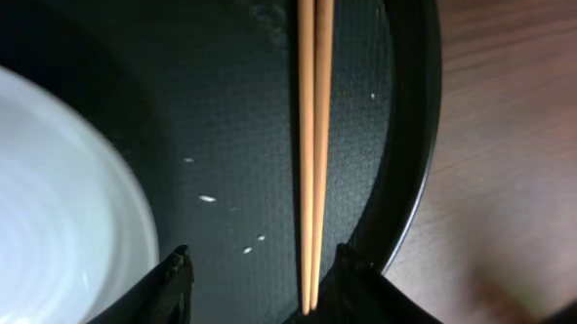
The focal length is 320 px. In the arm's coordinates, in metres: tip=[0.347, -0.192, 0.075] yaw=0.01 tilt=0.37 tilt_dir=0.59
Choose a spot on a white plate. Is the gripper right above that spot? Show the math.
White plate: at (55, 247)
Spot straight below the gripper: (217, 174)
Offset right in the picture ≈ -0.079 m
Offset up in the picture ≈ -0.028 m
Picture right, in the arm's axes = (cos(yaw), sin(yaw)) = (cos(0.01), sin(0.01)) = (1.000, 0.010)
Picture up, in the arm's axes = (-sin(yaw), cos(yaw)) = (-0.010, 1.000)
Move = offset right · picture right + offset up · picture up = -0.079 · (1.000, 0.010) + (-0.028) · (-0.010, 1.000) = (-0.079, -0.029) m
Target = tip + move = (0.347, -0.192) + (-0.079, -0.029) = (0.268, -0.221) m
Distance to move = √((-0.079)² + (-0.029)²) = 0.084 m
Lined up (within 0.02 m)? 0.084 ≥ 0.02, so no
